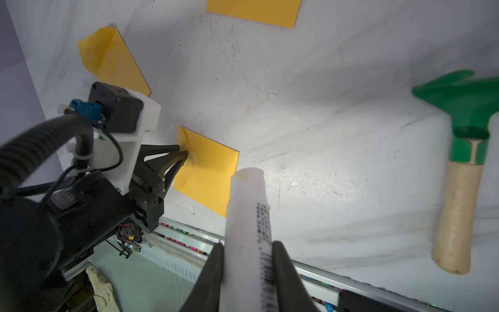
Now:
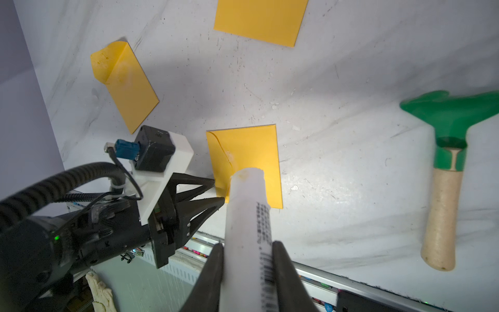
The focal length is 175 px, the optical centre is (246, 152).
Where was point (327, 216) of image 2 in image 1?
[328, 213]
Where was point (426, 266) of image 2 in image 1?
[436, 268]
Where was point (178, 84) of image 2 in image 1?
[171, 72]
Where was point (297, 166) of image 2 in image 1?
[297, 159]
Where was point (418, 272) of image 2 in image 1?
[426, 274]
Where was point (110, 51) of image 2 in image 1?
[98, 39]
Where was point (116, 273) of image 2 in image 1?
[115, 268]
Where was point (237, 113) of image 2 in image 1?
[233, 103]
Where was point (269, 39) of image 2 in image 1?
[266, 19]
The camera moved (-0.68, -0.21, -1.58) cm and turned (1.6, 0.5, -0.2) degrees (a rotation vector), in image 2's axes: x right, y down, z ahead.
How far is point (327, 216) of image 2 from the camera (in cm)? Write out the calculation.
Match in image 1: (328, 213)
Lens distortion: small
Without the rotation = (328, 213) rotated by (-1.6, -0.5, 0.2) degrees = (327, 219)
Shift in y = 219 - 216 = 3 px, too small to triangulate
Depth by eye ≈ 22.2 cm
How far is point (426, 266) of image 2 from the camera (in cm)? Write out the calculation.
Match in image 1: (436, 268)
Lens distortion: small, but non-square pixels can throw off triangulation
Depth by eye ≈ 18.8 cm
